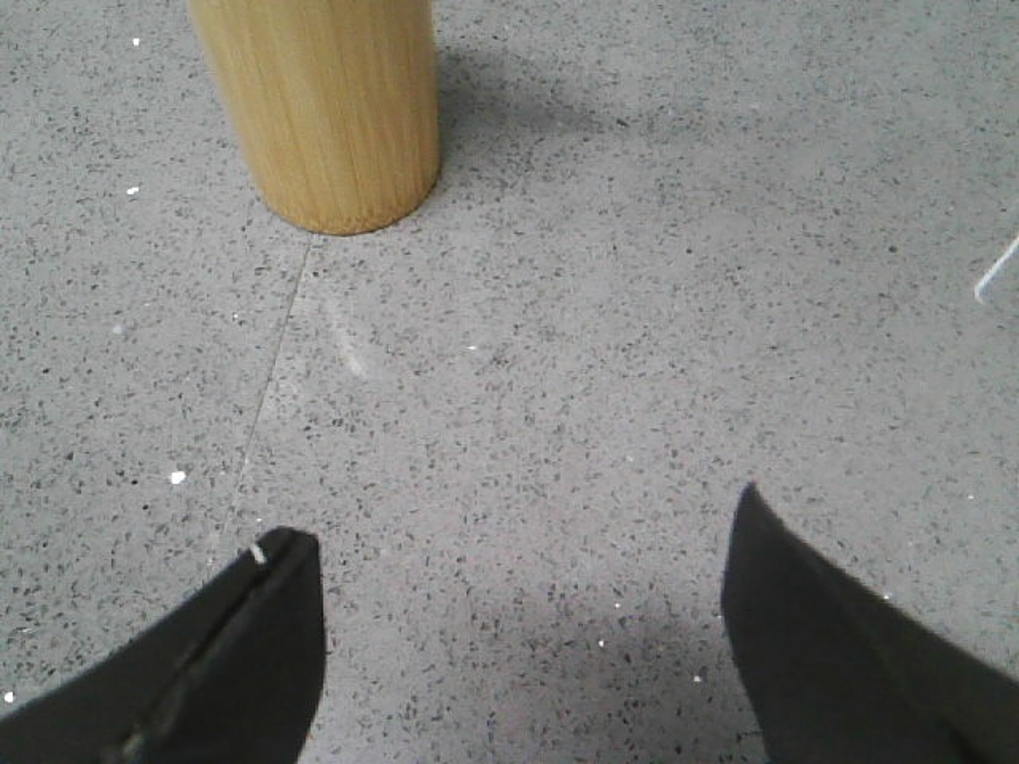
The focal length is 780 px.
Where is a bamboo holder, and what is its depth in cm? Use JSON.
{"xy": [327, 104], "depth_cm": 26.2}
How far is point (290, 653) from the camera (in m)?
0.102
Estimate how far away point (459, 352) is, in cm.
29.8
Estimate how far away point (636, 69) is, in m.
0.374
